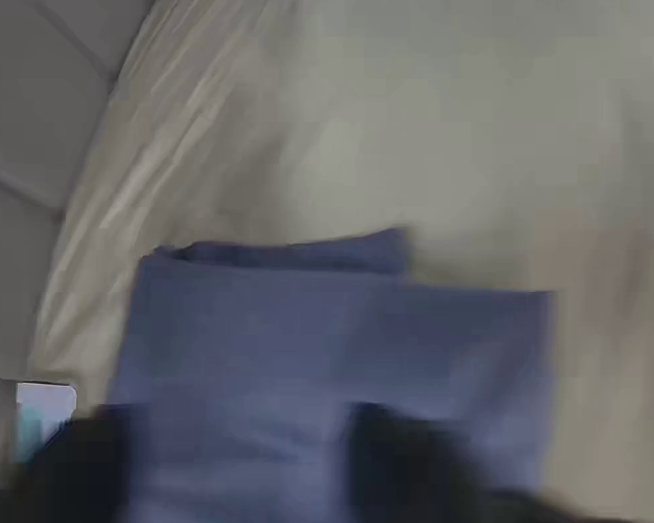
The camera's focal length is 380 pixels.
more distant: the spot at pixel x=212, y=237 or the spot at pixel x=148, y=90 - The spot at pixel x=148, y=90
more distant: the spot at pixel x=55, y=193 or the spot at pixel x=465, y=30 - The spot at pixel x=55, y=193
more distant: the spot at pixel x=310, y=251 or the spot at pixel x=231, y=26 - The spot at pixel x=231, y=26
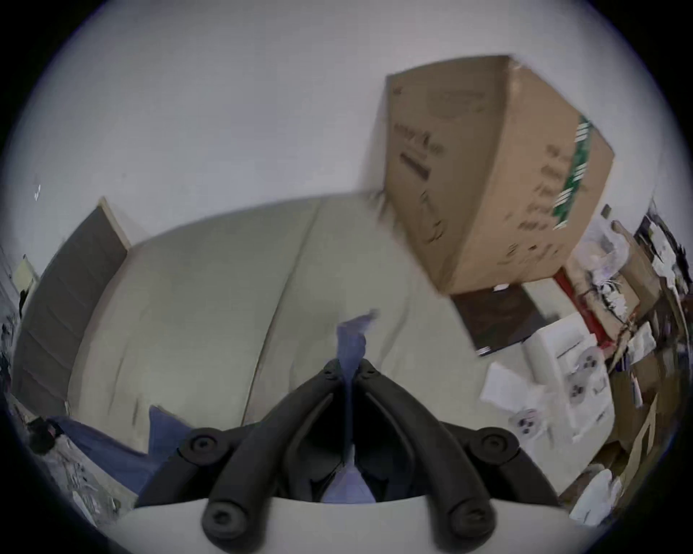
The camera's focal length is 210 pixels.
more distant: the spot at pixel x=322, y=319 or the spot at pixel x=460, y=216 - The spot at pixel x=322, y=319
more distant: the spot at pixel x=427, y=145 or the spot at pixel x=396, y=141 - The spot at pixel x=396, y=141
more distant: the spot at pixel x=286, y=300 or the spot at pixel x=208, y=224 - The spot at pixel x=208, y=224
